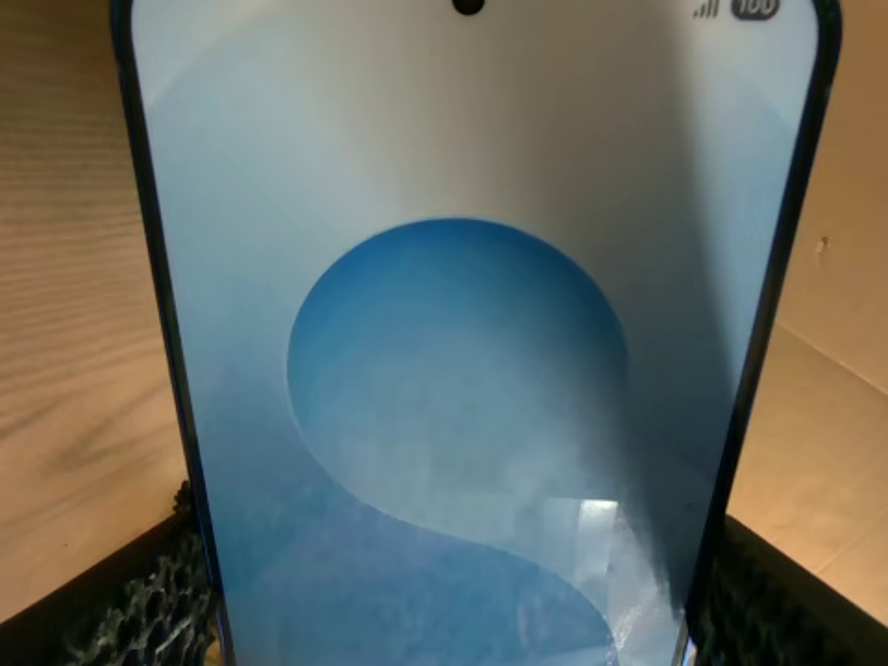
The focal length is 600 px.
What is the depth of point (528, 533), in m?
0.084
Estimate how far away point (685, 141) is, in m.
0.065
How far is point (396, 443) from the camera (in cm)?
8.1
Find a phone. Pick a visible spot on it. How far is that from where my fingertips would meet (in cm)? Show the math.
Where the fingertips would meet: pixel (453, 546), depth ≈ 9.5 cm
Phone: pixel (474, 185), depth ≈ 6.9 cm
Ahead = object depth - fingertip depth = 6.9 - 9.5 = -2.6 cm
Right of the fingertips ≈ 0.3 cm
Down from the fingertips ≈ -5.1 cm
Total distance = √(ahead² + right² + down²) = √((-2.6)² + 0.3² + (-5.1)²) = 5.7 cm
